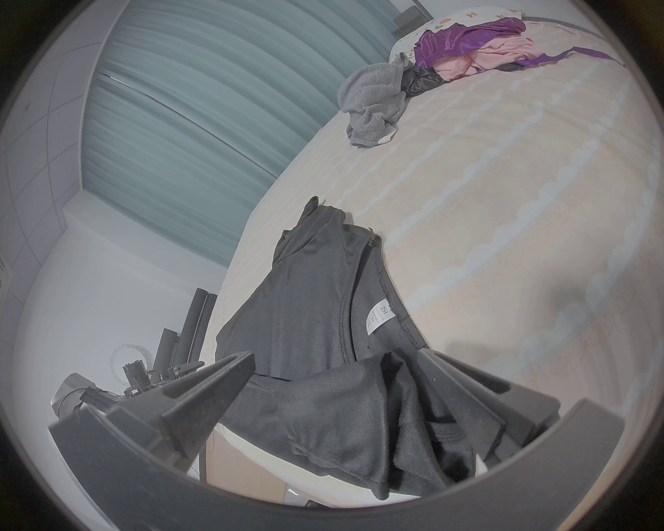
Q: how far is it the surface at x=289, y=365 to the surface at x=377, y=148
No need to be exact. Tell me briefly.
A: I get 39 cm.
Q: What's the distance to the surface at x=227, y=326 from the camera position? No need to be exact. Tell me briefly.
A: 50 cm or so.
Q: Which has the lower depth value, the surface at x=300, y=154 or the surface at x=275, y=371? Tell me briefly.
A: The surface at x=275, y=371 is nearer.
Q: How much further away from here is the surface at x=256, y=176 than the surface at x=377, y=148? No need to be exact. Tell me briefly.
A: 119 cm behind.
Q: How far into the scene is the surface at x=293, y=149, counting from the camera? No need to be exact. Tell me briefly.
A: The depth is 133 cm.
